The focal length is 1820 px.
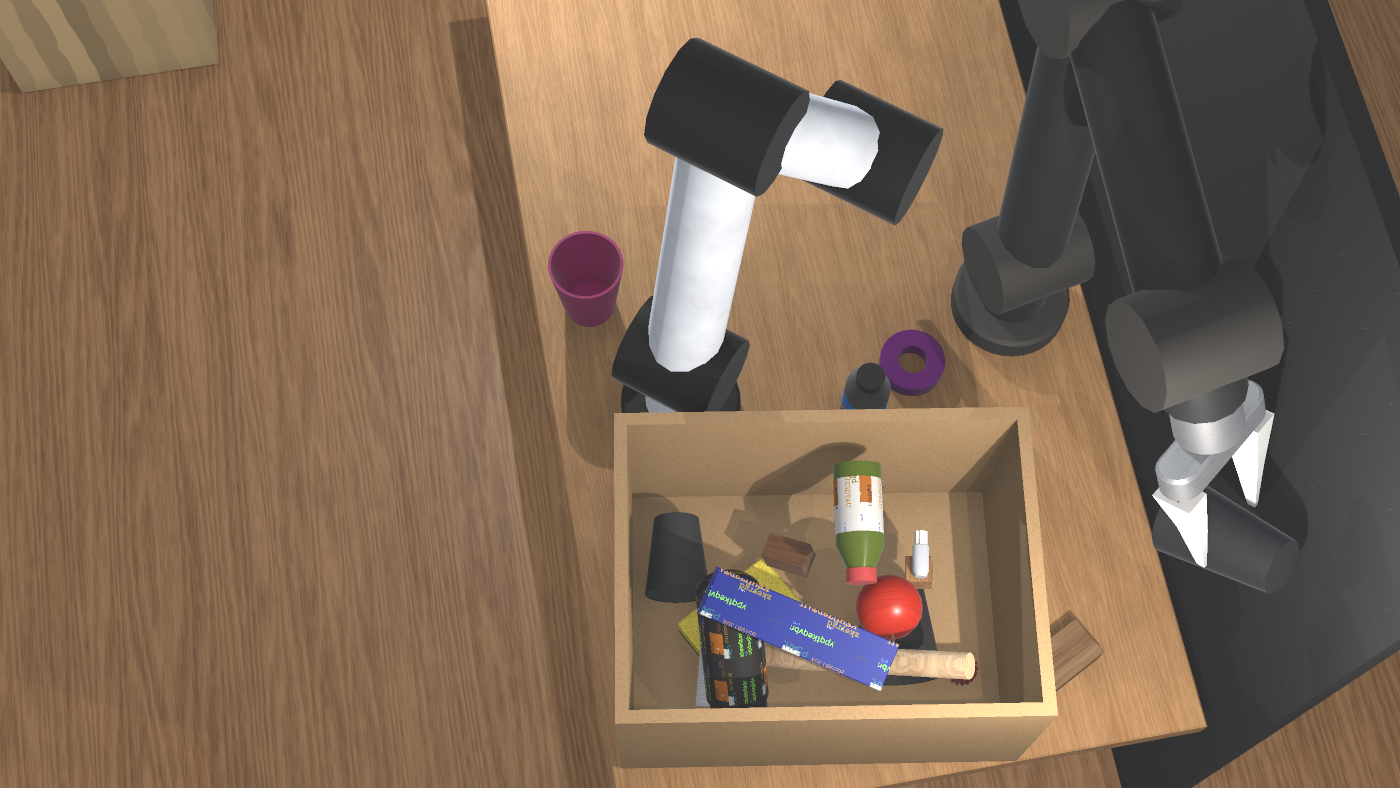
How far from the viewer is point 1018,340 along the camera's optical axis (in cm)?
198.9

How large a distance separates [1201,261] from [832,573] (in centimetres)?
60.7

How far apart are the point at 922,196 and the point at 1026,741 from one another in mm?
656

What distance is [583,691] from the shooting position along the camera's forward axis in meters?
2.523

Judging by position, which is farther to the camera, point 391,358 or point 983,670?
point 391,358

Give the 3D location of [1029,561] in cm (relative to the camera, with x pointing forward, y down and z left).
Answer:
(170.6, 15.7, -30.8)

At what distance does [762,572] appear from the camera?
1.894 metres

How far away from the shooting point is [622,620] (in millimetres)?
1677

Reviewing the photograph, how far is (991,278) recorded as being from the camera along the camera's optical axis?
1.897 meters

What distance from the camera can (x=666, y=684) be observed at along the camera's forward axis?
1875 millimetres

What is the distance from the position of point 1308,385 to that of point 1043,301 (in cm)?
38.2

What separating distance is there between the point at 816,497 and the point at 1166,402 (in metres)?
0.564

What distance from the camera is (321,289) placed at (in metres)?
2.747

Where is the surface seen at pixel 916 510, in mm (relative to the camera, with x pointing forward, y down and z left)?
(1948, 124, -231)

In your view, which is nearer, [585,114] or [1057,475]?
[1057,475]

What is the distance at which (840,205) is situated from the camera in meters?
2.088

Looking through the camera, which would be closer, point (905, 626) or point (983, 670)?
point (905, 626)
